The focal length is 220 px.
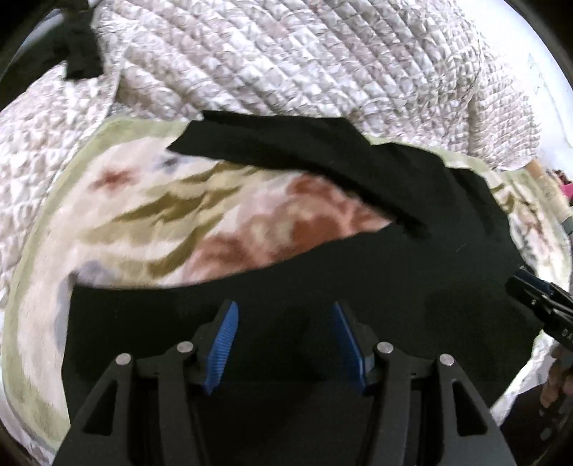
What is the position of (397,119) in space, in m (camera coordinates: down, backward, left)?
(-0.277, -0.376, -0.251)

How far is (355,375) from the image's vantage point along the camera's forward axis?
0.071 meters

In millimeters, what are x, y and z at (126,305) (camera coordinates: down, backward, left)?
(42, -123, 112)

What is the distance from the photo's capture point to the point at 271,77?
299 millimetres

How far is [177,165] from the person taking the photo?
23.2 centimetres

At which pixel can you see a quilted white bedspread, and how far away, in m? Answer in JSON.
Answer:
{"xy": [286, 57], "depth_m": 0.281}

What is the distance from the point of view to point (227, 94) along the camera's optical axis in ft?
1.008

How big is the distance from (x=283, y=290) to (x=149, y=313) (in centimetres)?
9.7

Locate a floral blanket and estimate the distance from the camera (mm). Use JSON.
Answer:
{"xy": [150, 214], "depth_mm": 182}

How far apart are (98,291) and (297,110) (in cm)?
40.0

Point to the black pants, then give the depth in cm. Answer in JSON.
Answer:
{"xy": [322, 272], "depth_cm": 16.6}

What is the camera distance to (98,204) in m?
0.168

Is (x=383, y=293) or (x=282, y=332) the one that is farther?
(x=383, y=293)

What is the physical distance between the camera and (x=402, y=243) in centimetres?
19.8

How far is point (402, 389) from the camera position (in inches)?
2.04

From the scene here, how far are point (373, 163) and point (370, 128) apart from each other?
200mm

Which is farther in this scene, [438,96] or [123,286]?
[438,96]

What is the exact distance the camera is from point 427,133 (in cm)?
41.2

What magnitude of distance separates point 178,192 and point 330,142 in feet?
0.638
